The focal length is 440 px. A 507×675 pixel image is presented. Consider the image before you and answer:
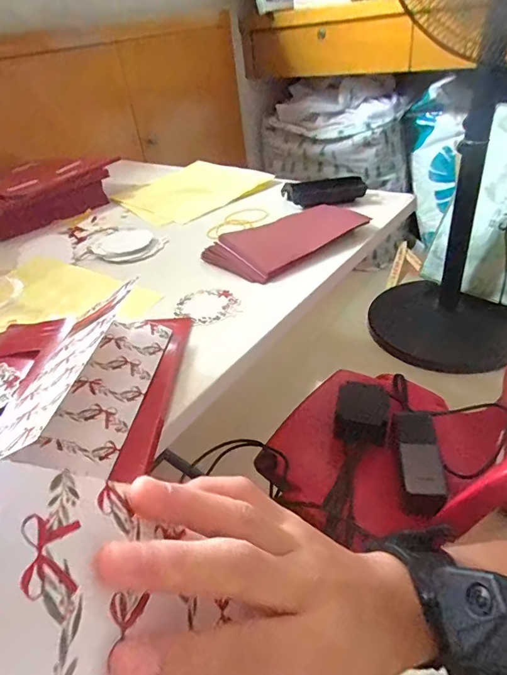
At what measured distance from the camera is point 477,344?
1.176m

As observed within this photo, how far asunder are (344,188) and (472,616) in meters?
0.588

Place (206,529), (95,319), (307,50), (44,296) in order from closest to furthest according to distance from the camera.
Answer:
1. (206,529)
2. (95,319)
3. (44,296)
4. (307,50)

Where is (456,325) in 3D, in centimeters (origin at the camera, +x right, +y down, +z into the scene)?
(55.6, -3.2, 119.7)

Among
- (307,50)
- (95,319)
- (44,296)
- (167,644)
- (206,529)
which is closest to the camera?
(167,644)

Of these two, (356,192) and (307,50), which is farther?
(307,50)

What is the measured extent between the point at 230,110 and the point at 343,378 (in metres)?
1.097

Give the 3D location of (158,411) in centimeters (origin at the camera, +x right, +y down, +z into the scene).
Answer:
(-7.3, 5.8, 33.8)

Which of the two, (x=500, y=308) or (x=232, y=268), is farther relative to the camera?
(x=500, y=308)

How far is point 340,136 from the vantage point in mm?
1344

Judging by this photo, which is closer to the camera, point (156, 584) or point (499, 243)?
point (156, 584)

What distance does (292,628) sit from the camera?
14.5cm

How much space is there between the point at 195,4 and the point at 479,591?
1470 millimetres

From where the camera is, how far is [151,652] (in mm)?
120

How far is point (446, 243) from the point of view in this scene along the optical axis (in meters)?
1.229

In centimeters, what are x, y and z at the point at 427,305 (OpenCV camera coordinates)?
(48.8, -8.9, 122.4)

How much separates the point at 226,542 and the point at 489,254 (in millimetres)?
1249

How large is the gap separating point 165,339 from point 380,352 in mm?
887

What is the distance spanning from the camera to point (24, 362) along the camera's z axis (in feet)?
1.228

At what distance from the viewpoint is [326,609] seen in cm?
15.9

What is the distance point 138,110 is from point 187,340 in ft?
4.065

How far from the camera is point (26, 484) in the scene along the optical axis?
0.384 feet

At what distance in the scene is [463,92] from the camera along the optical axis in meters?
1.162
